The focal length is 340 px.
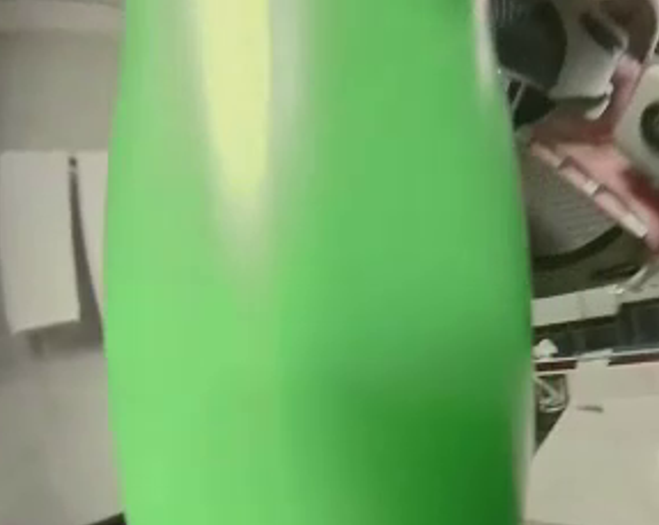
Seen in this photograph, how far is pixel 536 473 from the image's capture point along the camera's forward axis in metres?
0.533

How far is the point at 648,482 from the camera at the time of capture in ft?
1.214

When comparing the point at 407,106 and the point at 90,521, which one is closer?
the point at 407,106

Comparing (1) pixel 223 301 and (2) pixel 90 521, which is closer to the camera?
(1) pixel 223 301

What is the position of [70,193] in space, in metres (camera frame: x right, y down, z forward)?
(-0.522, -0.162, 0.625)

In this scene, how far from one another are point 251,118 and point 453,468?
5.9cm

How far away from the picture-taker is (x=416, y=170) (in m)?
0.050

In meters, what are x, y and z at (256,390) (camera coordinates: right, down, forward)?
(-0.010, 0.016, 0.041)

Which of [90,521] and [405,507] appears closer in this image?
[405,507]

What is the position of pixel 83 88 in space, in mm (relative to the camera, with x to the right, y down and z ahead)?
(-621, -478, 776)

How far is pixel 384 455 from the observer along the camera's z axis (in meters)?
0.040

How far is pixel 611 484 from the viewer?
40.6cm

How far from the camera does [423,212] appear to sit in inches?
1.92

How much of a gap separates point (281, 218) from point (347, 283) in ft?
0.040

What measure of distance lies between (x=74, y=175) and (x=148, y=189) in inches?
31.42

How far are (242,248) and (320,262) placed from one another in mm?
11

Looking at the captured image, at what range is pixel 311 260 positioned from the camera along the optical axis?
45 mm

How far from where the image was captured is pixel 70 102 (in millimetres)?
743

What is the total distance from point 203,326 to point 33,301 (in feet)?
2.267

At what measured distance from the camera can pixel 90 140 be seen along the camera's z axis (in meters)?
0.754
